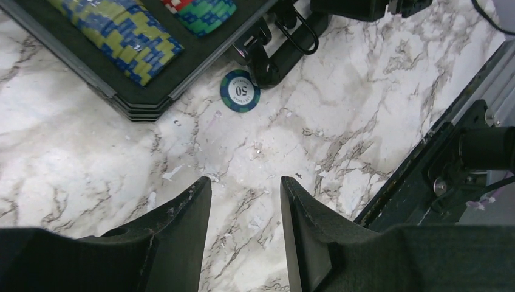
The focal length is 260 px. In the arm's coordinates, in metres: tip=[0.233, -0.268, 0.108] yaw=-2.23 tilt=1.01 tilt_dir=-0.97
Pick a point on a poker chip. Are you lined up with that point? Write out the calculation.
Poker chip: pixel (240, 93)
Going straight down, the gripper lands at: (203, 177)
Gap right in the image: about 0.033 m
Gap up in the image: about 0.077 m
Image right, in the arm's axes = (cos(yaw), sin(yaw)) = (cos(-2.23), sin(-2.23)) = (-0.612, -0.790)
Image up, in the arm's axes = (-sin(yaw), cos(yaw)) = (0.790, -0.612)
Move = gap right * image right + gap up * image up = 0.033 * (-0.612, -0.790) + 0.077 * (0.790, -0.612) = (0.041, -0.073) m
Goal = tip + move = (0.233, -0.268) + (0.041, -0.073) = (0.274, -0.341) m
Length of the move = sqrt(0.041^2 + (-0.073)^2) = 0.084 m
Lined up (within 0.02 m)? 0.084 >= 0.02, so no
